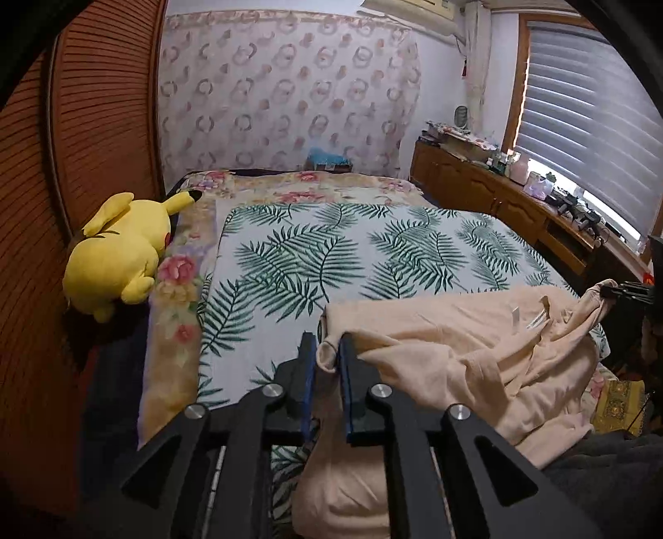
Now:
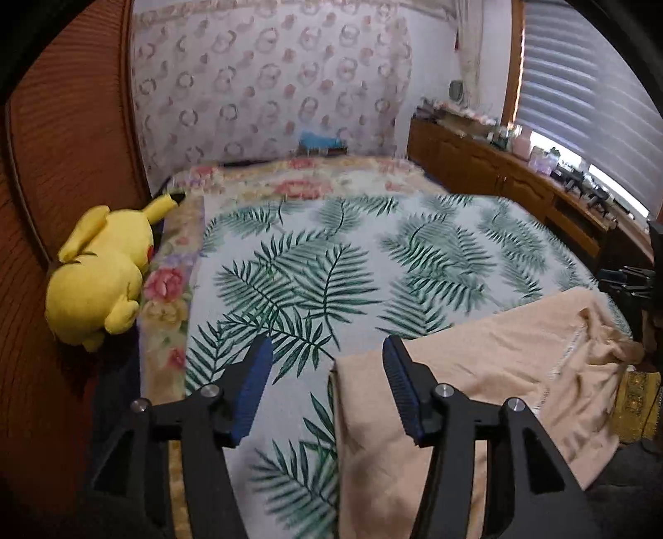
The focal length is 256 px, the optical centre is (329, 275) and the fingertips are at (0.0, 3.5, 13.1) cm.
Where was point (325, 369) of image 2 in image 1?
[317, 315]
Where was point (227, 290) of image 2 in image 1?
[244, 260]
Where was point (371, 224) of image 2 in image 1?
[363, 224]
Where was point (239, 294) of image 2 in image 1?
[254, 263]
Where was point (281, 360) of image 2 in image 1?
[283, 307]
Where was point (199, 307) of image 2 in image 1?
[220, 270]
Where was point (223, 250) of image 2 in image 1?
[242, 233]
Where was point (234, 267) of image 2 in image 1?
[251, 245]
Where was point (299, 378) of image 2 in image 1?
[297, 320]
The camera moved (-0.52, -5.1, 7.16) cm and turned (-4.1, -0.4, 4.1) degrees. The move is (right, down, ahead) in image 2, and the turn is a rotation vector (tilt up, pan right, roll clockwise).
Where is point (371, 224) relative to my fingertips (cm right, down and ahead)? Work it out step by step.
Match in image 1: (363, 224)
Lens distortion: small
Without the rotation = (363, 224) rotated by (4.1, 0.4, -4.1) degrees = (361, 202)
Parallax in y = 202 - 224 = -22 px
Pixels from centre = 202 - 275 = -73 px
Depth = (focal length * move down - pixels from centre * move ahead) / parallax = (256 * (-5.1) - (-73) * 7.16) / (-22) = (-1305.6 - (-522.68)) / (-22) = -782.92 / (-22) = 35.6 cm
Right of the camera: about 6.0 cm
Down from the camera: about -7.3 cm
From the fingertips = (right, down, depth) - fingertips = (6.0, -7.3, 35.6) - (0.0, 3.5, 13.1) = (6.0, -10.8, 22.5) cm
If I closed now, would that point be between the fingertips? no
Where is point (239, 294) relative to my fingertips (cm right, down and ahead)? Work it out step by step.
Match in image 1: (254, 263)
Lens distortion: small
Without the rotation = (254, 263) rotated by (4.1, 0.4, -4.1) degrees = (254, 250)
Parallax in y = 250 - 294 = -44 px
Pixels from centre = 250 - 275 = -25 px
Depth = (focal length * move down - pixels from centre * move ahead) / parallax = (256 * (-5.1) - (-25) * 7.16) / (-44) = (-1305.6 - (-179)) / (-44) = -1126.6 / (-44) = 25.6 cm
Right of the camera: about -9.5 cm
Down from the camera: about 2.0 cm
From the fingertips = (right, down, depth) - fingertips = (-9.5, 2.0, 25.6) - (0.0, 3.5, 13.1) = (-9.5, -1.5, 12.5) cm
If I closed now, would that point be between the fingertips? no
